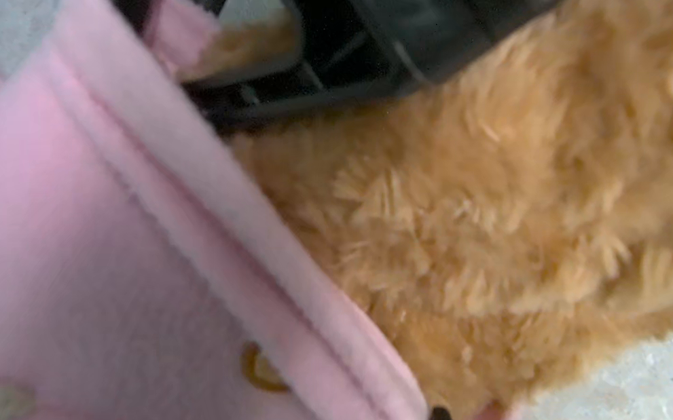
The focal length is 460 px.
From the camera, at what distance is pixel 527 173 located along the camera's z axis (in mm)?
69

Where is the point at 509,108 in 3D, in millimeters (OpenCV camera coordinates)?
(27, -15, 67)

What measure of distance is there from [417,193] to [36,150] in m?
0.07

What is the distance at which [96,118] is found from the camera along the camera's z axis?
92mm

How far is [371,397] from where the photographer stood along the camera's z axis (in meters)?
0.09

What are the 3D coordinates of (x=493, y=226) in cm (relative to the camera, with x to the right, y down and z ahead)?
(2.7, 0.3, 7.5)

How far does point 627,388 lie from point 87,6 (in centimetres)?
18.1

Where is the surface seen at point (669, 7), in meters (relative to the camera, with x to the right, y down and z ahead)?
(0.046, -0.026, 0.055)

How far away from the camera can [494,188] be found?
0.07 m

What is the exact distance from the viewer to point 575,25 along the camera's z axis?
2.41 inches

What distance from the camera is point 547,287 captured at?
0.256 ft

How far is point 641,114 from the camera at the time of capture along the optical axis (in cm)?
5.9

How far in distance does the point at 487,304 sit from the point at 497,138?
3.2 centimetres

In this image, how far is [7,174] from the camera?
0.10 m

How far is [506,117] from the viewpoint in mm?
67
